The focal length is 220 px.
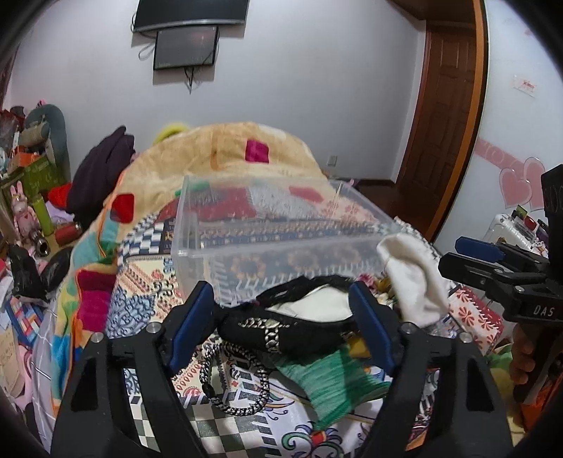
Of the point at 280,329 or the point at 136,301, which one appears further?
the point at 136,301

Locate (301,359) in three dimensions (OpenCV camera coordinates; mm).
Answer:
(13, 90, 128)

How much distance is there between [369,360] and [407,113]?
2.39 meters

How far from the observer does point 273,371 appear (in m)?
0.15

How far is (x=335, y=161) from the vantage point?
6.041 feet

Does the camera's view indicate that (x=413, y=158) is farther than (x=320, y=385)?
Yes

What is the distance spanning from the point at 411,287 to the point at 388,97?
2109mm

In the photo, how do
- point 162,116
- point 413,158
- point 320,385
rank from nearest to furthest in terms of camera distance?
point 320,385, point 162,116, point 413,158

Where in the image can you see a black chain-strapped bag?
[281, 331]

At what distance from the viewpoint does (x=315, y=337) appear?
0.12 metres

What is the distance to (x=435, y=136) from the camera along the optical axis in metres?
1.52

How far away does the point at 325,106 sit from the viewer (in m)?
1.49

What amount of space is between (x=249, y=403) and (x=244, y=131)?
0.76 meters

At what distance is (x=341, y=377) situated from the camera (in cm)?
11.2

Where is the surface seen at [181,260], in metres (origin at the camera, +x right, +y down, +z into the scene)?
(-0.077, 0.025, 0.151)

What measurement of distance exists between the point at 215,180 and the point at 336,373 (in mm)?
265

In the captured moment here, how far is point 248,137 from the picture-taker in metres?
0.70

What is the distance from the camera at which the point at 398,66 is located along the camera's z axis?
55.19 inches

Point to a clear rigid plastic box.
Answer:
(267, 242)
